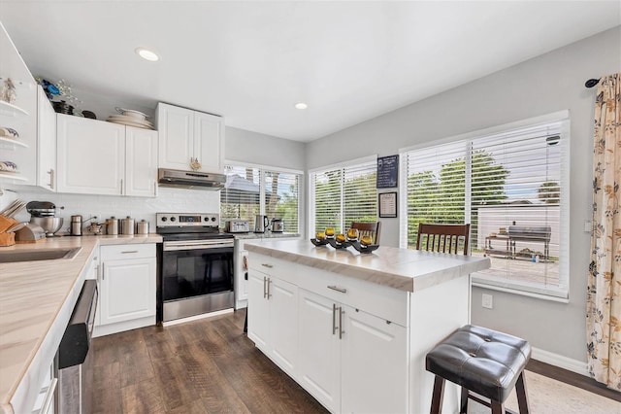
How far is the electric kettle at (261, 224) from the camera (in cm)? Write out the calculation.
Edge pixels: (261, 214), (261, 233)
Physical size ≈ 29.1 cm
Size in pixels = 233 − 214 = 19 px
Focal length ≈ 270 px
Depth = focal length × physical size / size in pixels = 270 × 29.1 / 19 = 413.5 cm
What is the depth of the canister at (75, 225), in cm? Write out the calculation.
Edge pixels: (76, 214), (75, 236)
Physical size ≈ 22.9 cm
Size in pixels = √((76 − 75)² + (236 − 214)²) = 22 px
Depth = focal length × physical size / size in pixels = 270 × 22.9 / 22 = 281.0 cm
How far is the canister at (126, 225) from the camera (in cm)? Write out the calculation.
Edge pixels: (127, 215), (127, 235)
Physical size ≈ 23.1 cm
Size in pixels = 235 − 215 = 20 px
Depth = focal length × physical size / size in pixels = 270 × 23.1 / 20 = 311.9 cm
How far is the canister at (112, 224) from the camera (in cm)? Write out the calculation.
Edge pixels: (112, 216), (112, 235)
Physical size ≈ 21.9 cm
Size in pixels = 235 − 216 = 19 px
Depth = focal length × physical size / size in pixels = 270 × 21.9 / 19 = 311.2 cm
